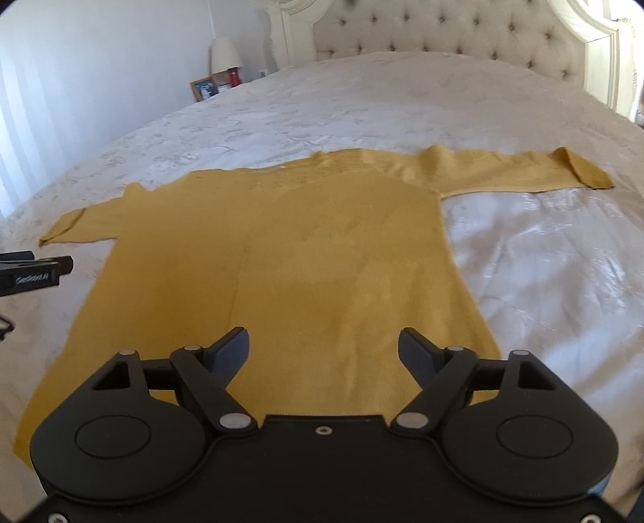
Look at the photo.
Query: Give the depth of the spot at pixel <222, 101> relative to the camera.
Result: The spot at pixel <222, 101> sits about 94.4cm away.
Query: Can you tell how far the spot at pixel <92, 144> is from the camera?
Result: About 112.0cm.
Query: Distance from the spot at pixel <176, 128> to the spot at pixel <194, 139>?
Result: approx 22.2cm
Query: Does the spot at pixel <364, 221> lie beyond 20cm of the camera?
Result: yes
Query: Determine whether the spot at pixel <479, 83> or the spot at pixel <363, 351> is closer to the camera.
Result: The spot at pixel <363, 351> is the nearer one.
Query: Report the depth value at the spot at pixel <194, 139>.
Result: 63.2cm, roughly.
Query: Tell me the distance from the viewpoint to the spot at pixel <176, 128>.
Result: It's 76.4cm away.
